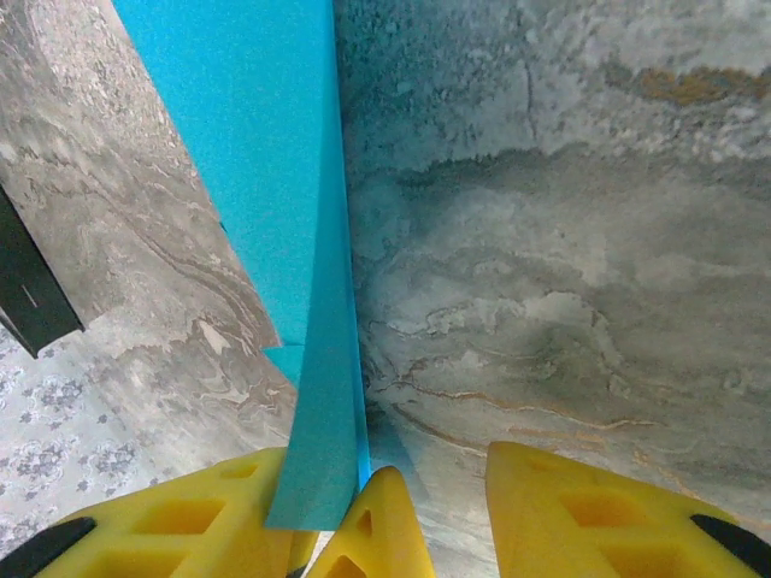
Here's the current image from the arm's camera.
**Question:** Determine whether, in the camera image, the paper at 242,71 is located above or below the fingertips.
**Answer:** above

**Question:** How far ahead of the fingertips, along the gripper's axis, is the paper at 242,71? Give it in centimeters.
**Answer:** 3.6 cm

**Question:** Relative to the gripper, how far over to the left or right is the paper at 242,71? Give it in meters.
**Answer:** 0.030 m left

